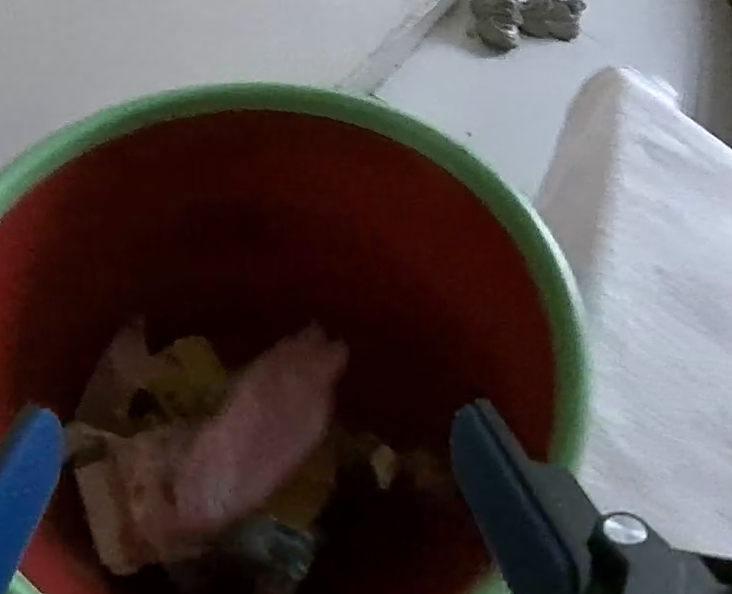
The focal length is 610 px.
Q1. Can you tell how far the pink wrapper seen at <255, 421> is from the camera?
A1. 30.3cm

Q2. Say the depth of pixel <632, 445>.
A2. 25.1cm

Q3. how far the strawberry-print carton seen at <117, 500> from the pink wrapper seen at <255, 421>
A3. 8.5cm

